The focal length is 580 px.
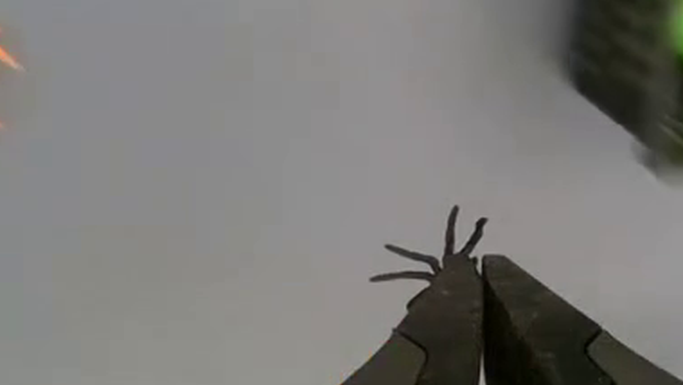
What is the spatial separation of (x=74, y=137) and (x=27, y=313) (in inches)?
2.04

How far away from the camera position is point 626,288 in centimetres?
21.9

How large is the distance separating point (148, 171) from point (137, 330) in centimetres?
4.8

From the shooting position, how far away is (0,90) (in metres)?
0.148

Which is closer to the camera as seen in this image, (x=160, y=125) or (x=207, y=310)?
(x=160, y=125)

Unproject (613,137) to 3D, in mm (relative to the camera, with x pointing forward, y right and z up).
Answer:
(195, 95, 19)

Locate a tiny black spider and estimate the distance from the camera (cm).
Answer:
[448, 238], 19.2 cm

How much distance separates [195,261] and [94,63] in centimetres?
6.0

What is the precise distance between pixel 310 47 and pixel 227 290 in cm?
7.6

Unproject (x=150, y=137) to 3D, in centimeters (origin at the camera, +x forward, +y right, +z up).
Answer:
(16.0, -5.0, 1.5)

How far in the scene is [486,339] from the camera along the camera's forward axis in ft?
0.281

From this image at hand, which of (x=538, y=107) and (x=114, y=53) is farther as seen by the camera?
(x=538, y=107)

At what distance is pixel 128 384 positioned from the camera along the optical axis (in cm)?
18.2

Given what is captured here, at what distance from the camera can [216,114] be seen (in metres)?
0.162

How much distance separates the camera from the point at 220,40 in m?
0.156

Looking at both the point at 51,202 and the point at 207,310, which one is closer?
the point at 51,202

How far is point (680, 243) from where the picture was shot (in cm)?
21.8

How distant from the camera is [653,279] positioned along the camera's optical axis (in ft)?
0.724
